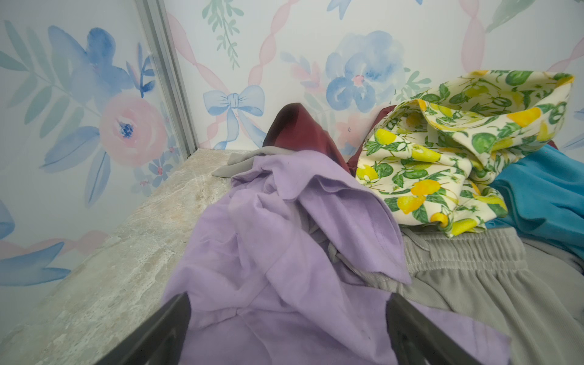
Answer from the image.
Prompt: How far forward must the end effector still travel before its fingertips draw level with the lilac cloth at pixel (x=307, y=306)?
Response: 1.4 in

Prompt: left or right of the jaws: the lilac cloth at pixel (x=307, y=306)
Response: right

